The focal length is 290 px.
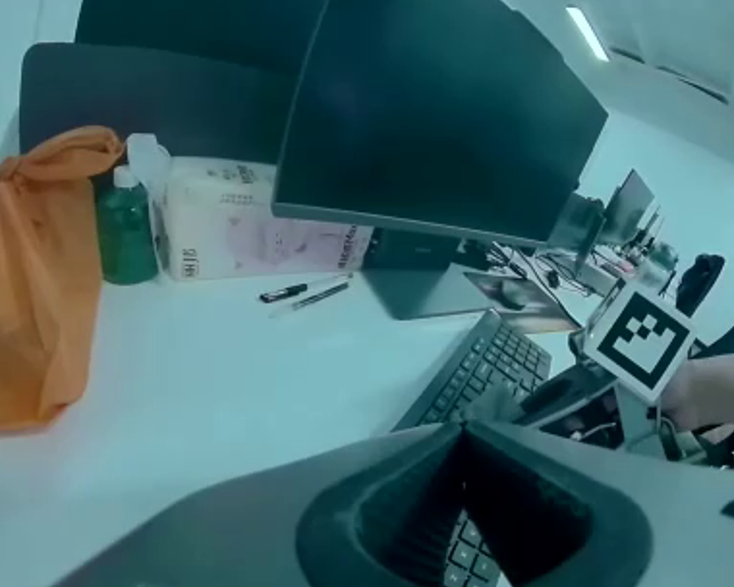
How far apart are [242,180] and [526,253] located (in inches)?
29.25

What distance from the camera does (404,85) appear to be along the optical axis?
0.910 feet

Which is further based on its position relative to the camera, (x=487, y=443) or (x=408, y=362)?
(x=408, y=362)

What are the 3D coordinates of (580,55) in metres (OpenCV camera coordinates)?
(2.887, -3.670, 2.802)

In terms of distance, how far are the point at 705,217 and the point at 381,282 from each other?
4667mm

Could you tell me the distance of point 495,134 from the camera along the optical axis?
349 mm

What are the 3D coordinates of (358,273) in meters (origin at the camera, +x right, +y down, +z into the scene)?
(-0.015, -0.033, 0.494)

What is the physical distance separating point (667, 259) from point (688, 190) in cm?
412.2

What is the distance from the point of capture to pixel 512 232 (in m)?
0.49

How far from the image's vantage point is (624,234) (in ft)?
4.02

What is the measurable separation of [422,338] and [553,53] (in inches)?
18.19

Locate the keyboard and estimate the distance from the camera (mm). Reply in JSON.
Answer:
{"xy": [479, 371], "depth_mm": 325}

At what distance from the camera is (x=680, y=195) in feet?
7.59

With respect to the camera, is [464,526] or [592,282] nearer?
[464,526]

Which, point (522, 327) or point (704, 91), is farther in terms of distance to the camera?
point (704, 91)

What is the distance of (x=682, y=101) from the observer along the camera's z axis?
2.02 m

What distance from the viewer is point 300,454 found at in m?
0.24

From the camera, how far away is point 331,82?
25.7cm

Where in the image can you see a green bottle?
(130, 223)
